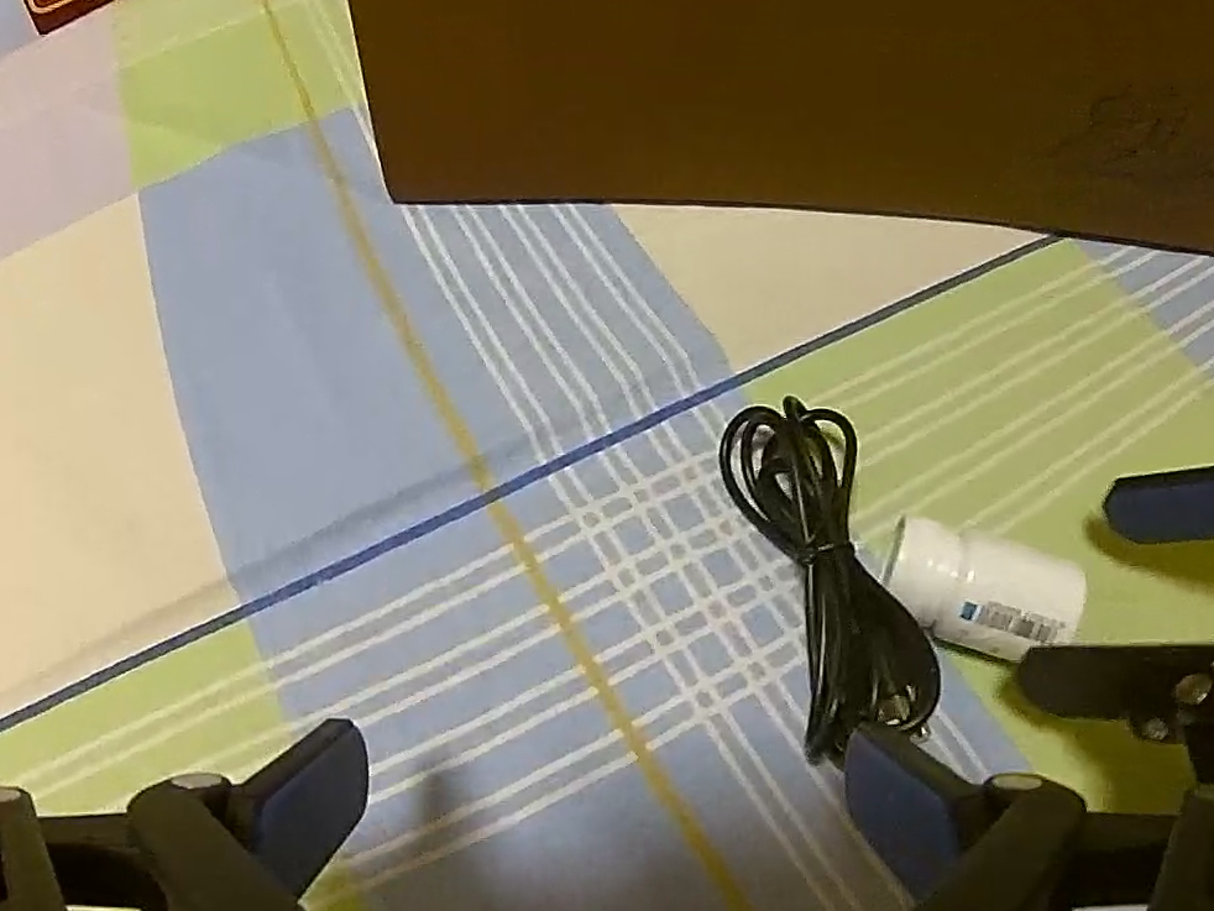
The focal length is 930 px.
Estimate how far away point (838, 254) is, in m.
0.274
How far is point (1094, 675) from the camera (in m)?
0.173
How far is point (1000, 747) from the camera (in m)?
0.200
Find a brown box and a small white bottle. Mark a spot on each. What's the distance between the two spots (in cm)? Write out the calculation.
Brown box: pixel (966, 29), depth: about 21.3 cm
Small white bottle: pixel (979, 591), depth: about 19.4 cm
Offset across the image: about 15.0 cm
Depth offset = 21.3 - 19.4 = 1.9 cm
Straight-line distance = sqrt(offset across the image^2 + depth offset^2) = sqrt(15.0^2 + 1.9^2) = 15.1 cm
